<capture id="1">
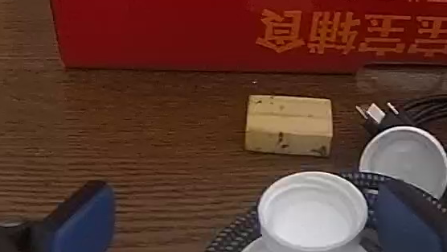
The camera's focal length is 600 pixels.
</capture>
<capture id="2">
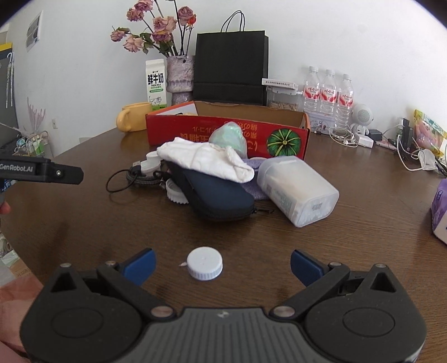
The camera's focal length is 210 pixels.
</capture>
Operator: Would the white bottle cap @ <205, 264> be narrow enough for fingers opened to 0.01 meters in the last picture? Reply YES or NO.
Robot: NO
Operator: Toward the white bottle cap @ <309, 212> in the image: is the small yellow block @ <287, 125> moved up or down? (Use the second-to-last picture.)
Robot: Down
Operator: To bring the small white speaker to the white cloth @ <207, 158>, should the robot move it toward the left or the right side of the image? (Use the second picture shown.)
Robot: Left
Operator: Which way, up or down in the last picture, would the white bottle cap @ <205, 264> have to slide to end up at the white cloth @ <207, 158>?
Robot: Up
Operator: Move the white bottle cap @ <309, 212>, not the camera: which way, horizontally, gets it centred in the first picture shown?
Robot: Left
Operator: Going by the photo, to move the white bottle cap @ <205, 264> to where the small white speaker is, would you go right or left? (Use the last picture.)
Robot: Right
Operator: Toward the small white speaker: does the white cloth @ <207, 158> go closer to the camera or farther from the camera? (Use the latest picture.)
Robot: Farther
